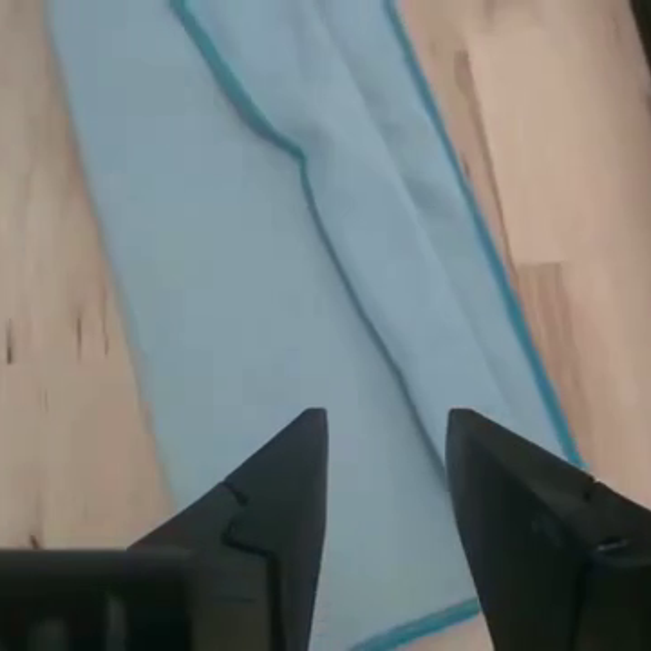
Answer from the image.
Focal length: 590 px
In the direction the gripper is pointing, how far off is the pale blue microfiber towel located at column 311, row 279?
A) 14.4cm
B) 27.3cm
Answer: A
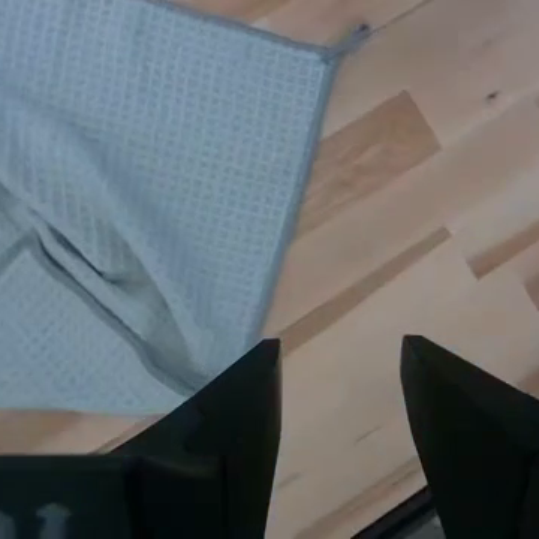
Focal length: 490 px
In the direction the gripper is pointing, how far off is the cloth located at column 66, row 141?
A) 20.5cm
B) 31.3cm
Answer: A
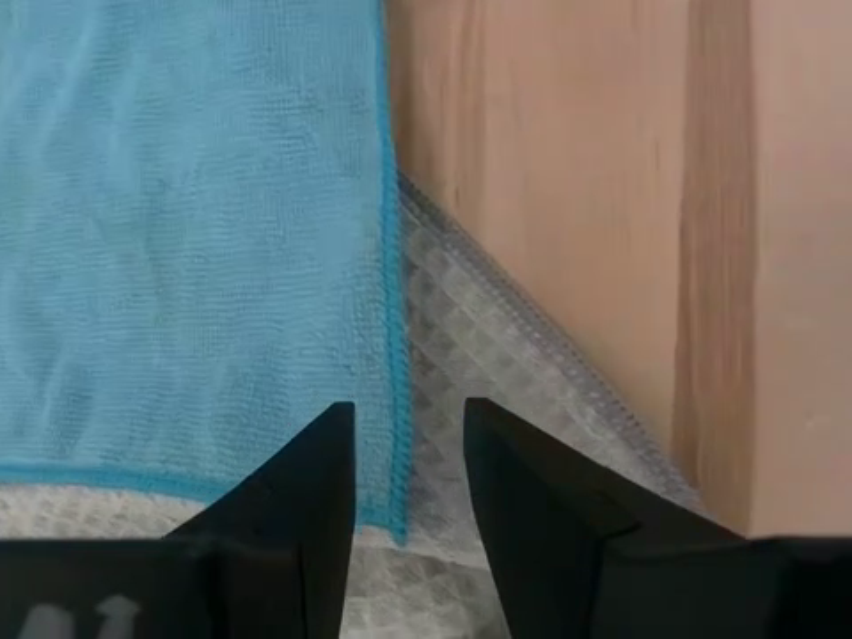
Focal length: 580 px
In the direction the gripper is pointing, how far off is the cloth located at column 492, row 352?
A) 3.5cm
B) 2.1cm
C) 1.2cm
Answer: A
